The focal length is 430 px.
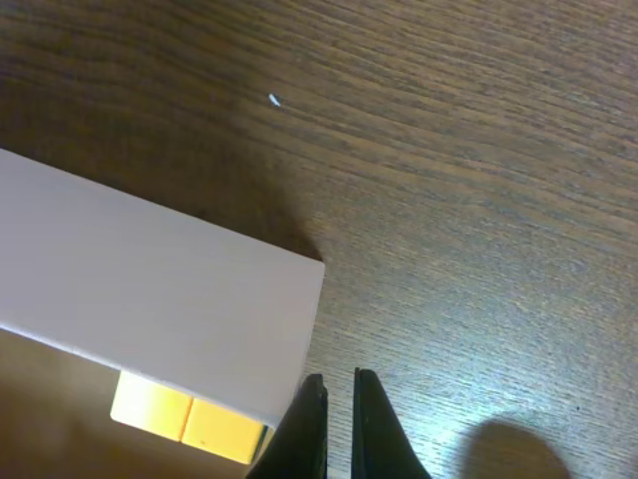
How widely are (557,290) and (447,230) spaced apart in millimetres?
52

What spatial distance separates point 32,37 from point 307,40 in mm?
107

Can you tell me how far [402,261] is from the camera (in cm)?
17.6

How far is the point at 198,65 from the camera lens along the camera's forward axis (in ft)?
0.542

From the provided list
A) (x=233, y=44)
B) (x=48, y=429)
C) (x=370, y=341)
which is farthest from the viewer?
(x=48, y=429)

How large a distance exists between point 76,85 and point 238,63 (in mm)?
66

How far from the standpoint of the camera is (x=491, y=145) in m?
0.163

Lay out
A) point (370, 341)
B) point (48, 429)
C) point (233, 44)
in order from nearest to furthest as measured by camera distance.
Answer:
point (233, 44) → point (370, 341) → point (48, 429)

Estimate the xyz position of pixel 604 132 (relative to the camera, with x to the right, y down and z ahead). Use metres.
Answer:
(0.108, -0.040, 0.159)

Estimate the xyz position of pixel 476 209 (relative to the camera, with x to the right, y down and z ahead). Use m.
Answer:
(0.062, -0.012, 0.169)

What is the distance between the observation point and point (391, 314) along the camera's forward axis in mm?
182

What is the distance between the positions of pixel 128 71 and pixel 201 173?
48mm

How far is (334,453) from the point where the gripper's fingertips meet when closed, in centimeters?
12.3

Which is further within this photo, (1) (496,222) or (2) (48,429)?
(2) (48,429)

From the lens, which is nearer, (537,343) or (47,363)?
(537,343)

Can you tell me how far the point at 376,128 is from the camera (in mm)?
165

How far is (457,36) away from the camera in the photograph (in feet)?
0.511

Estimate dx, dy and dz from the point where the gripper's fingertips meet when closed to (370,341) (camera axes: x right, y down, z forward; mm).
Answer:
(20, 9, 90)

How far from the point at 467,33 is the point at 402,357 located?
0.131m

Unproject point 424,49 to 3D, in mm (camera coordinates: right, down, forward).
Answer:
(39, -70, 158)

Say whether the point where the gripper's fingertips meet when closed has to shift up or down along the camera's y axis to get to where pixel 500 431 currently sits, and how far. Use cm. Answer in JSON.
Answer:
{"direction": "down", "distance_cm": 5.1}

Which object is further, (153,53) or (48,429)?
(48,429)

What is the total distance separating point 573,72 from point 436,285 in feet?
0.311

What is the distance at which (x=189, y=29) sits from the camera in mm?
162

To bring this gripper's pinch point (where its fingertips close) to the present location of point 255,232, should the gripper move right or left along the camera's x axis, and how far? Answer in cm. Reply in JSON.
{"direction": "left", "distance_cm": 2.8}

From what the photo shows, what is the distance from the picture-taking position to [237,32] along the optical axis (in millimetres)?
161

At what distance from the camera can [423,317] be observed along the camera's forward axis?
181 millimetres
